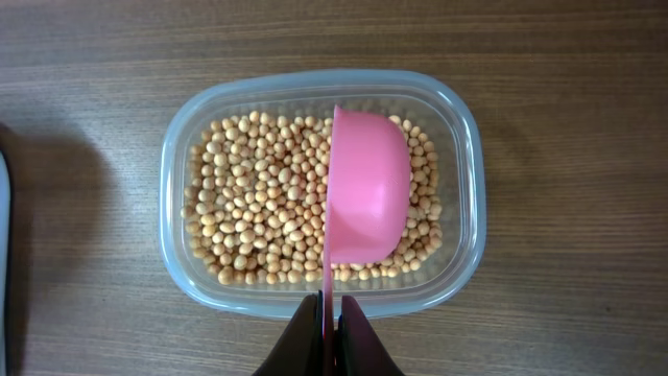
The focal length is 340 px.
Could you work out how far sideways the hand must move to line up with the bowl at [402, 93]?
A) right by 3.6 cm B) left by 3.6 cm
A
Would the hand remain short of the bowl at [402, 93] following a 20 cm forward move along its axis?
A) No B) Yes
A
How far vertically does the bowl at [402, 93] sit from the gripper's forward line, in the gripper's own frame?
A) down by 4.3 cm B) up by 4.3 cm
B
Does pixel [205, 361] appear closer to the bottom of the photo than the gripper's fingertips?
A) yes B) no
A
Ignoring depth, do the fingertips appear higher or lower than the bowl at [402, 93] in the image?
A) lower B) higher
A
